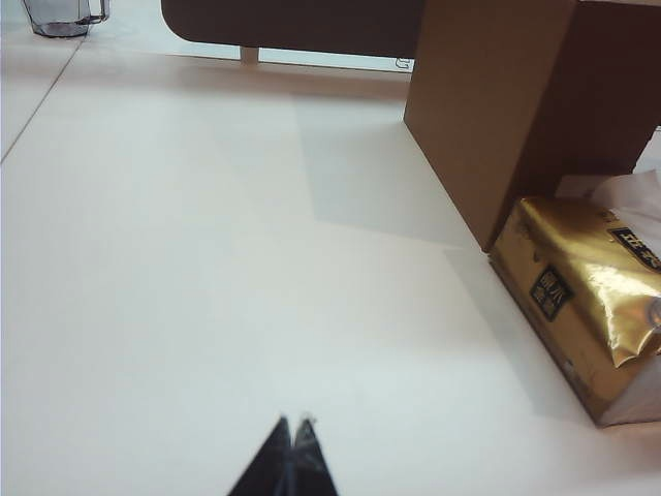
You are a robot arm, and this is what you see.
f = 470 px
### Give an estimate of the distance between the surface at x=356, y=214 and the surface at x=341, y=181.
About 0.05 meters

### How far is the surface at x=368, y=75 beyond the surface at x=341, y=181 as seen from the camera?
About 0.22 meters

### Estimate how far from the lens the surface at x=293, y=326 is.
About 0.27 meters

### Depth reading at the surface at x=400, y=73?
About 0.65 meters

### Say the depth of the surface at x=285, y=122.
About 0.48 meters

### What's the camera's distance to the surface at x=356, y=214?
About 0.37 meters

